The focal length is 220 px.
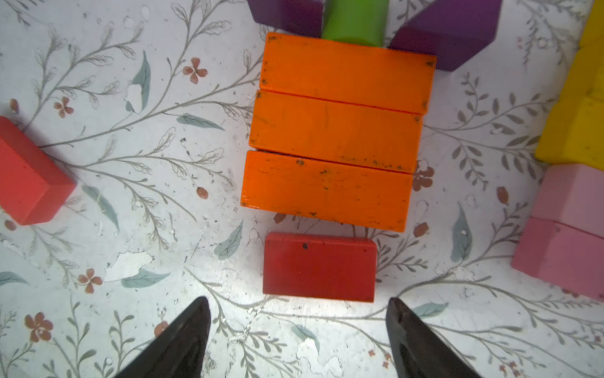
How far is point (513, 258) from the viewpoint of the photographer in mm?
129

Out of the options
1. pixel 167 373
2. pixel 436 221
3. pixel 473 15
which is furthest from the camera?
pixel 436 221

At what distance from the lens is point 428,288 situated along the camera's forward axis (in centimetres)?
13.2

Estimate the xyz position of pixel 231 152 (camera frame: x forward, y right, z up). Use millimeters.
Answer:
(133, -43, 21)

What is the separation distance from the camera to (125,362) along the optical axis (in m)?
0.14

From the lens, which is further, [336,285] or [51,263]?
[51,263]

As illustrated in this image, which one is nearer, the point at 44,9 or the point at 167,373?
the point at 167,373

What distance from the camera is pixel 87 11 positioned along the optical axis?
0.13 meters

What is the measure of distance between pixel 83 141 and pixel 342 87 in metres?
0.16

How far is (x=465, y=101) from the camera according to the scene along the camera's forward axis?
0.418 ft

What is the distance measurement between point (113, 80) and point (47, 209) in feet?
0.27

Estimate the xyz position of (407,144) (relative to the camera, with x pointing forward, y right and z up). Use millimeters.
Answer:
(115, 55, 22)

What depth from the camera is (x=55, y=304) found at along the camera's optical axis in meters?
0.14

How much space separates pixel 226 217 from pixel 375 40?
12.3 cm

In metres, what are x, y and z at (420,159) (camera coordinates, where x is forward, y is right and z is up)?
(0.130, 0.069, 0.016)

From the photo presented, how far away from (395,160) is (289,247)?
2.77 inches

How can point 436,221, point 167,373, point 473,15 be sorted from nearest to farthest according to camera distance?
point 167,373
point 473,15
point 436,221

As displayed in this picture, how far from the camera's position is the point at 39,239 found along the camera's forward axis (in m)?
0.14

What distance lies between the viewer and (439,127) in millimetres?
128

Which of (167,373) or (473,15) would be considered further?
(473,15)

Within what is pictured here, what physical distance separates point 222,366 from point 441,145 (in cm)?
18.2

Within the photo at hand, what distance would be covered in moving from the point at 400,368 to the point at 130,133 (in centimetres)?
18.1

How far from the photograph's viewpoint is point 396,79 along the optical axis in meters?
0.11
